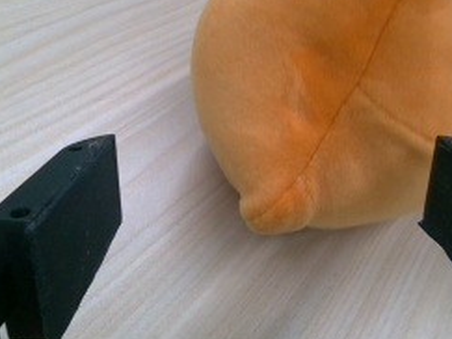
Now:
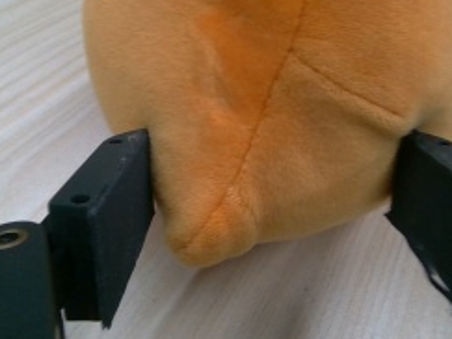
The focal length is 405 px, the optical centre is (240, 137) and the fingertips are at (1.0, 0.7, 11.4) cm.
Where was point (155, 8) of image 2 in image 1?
[261, 41]
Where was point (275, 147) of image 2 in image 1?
[336, 152]
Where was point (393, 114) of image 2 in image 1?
[427, 139]
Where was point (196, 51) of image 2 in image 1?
[287, 76]
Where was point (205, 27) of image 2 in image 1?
[297, 60]
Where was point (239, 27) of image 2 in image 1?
[322, 63]
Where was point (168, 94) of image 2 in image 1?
[261, 103]
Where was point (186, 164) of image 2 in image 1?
[268, 156]
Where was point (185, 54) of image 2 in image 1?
[278, 77]
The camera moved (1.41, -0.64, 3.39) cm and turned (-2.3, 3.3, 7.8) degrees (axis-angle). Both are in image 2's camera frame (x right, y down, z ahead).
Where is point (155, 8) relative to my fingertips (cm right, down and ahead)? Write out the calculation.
Match in image 1: (261, 41)
Lens distortion: small
Corrected for the turn = (261, 41) rotated by (2.3, -3.3, -7.8) degrees = (223, 23)
Disparity in x = 223 - 155 = 68 px
Pixels from centre = 223 - 240 = -17 px
Depth = (focal length * move right - pixels from centre * move ahead) / disparity = (405 * 1.41 - (-17) * 3.39) / 68 = (571.05 - (-57.63)) / 68 = 628.68 / 68 = 9.2 cm
Right of the camera = (x - centre x) * depth / focal length = (155 - 240) * 9.2 / 405 = -1.9 cm
Down from the camera = (y - centre y) * depth / focal length = (8 - 137) * 9.2 / 405 = -2.9 cm
From the fingertips = (right, down, depth) - fingertips = (-1.9, -2.9, 9.2) - (1.0, 0.7, 11.4) = (-2.9, -3.6, -2.2) cm
Between the fingers? no
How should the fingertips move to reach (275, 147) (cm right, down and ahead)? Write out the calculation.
Match in image 1: (336, 152)
Lens distortion: small
Corrected for the turn = (336, 152) rotated by (2.3, -3.3, -7.8) degrees = (312, 124)
Disparity in x = 312 - 275 = 37 px
Pixels from centre = 312 - 240 = 72 px
Depth = (focal length * move right - pixels from centre * move ahead) / disparity = (405 * 1.41 - 72 * 3.39) / 37 = (571.05 - 244.08) / 37 = 326.97 / 37 = 8.8 cm
Right of the camera = (x - centre x) * depth / focal length = (275 - 240) * 8.8 / 405 = 0.8 cm
Down from the camera = (y - centre y) * depth / focal length = (147 - 137) * 8.8 / 405 = 0.2 cm
From the fingertips = (right, down, depth) - fingertips = (0.8, 0.2, 8.8) - (1.0, 0.7, 11.4) = (-0.2, -0.5, -2.6) cm
Between the fingers? maybe
